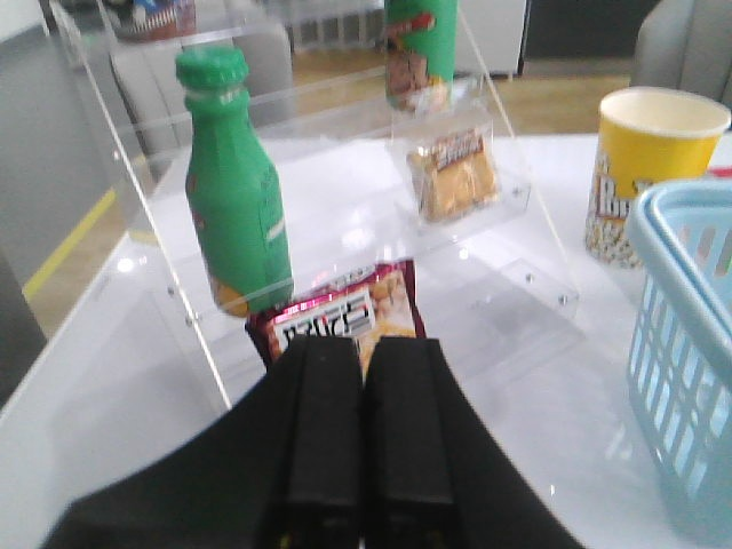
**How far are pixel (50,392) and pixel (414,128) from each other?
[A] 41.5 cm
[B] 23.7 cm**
A

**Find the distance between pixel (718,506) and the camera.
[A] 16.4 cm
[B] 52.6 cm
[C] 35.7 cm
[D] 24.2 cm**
C

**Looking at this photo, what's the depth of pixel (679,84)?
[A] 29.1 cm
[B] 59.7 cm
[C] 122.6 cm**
C

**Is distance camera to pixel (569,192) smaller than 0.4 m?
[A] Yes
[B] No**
B

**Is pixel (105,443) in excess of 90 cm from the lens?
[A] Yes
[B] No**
B

